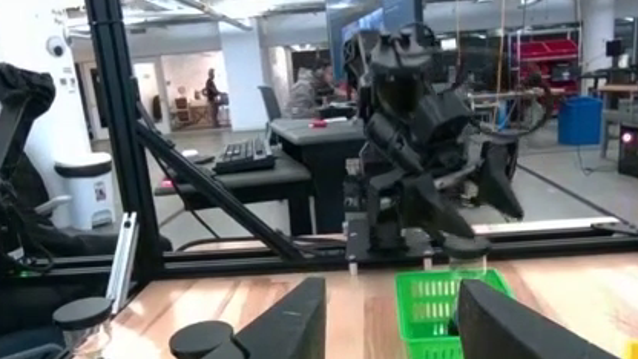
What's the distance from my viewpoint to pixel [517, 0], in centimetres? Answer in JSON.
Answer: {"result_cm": 483.3}
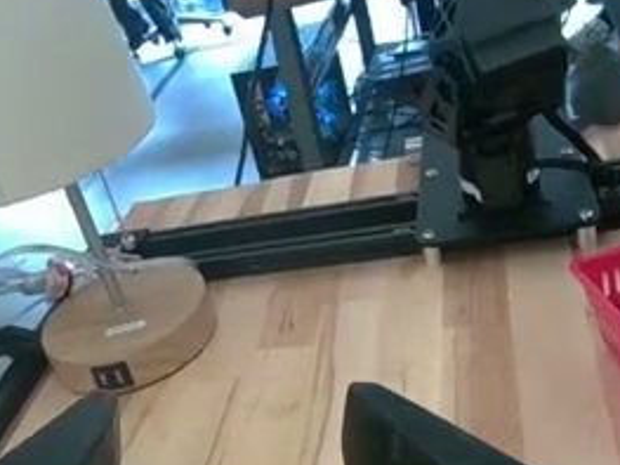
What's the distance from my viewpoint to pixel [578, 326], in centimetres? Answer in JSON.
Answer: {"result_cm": 51.3}
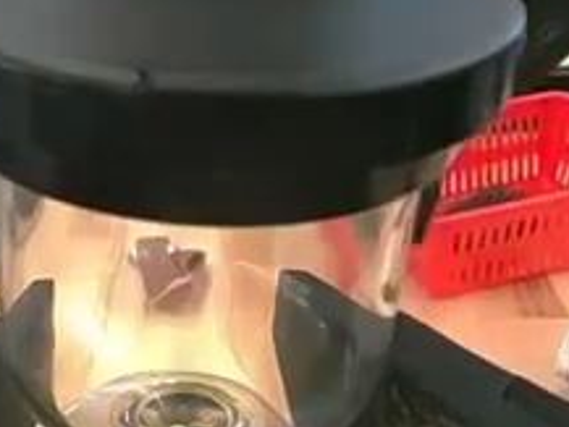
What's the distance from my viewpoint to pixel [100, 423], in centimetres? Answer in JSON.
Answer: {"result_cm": 7.2}
